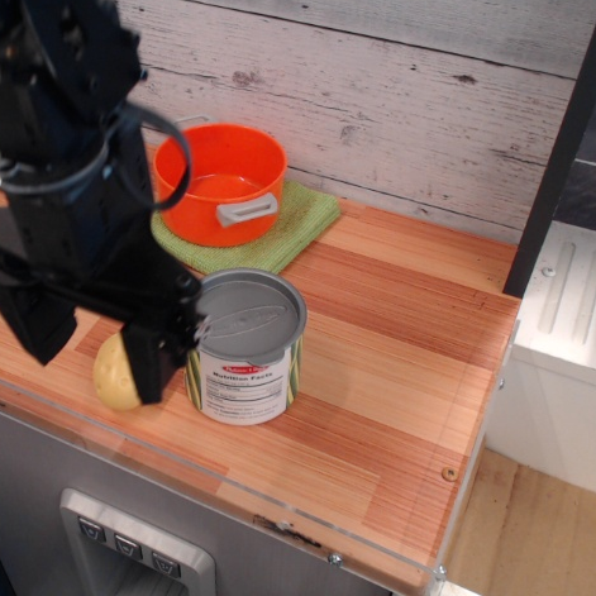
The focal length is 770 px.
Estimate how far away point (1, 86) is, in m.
0.215
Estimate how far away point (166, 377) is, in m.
0.284
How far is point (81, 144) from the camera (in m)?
0.237
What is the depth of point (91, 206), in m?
0.251
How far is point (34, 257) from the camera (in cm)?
27.0
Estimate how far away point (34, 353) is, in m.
0.322
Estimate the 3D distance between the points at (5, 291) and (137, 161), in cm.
7.3
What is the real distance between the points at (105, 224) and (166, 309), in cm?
3.6
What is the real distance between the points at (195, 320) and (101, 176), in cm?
5.9
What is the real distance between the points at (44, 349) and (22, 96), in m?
0.135
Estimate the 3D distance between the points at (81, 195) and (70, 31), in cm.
5.0
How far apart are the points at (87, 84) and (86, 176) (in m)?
0.029
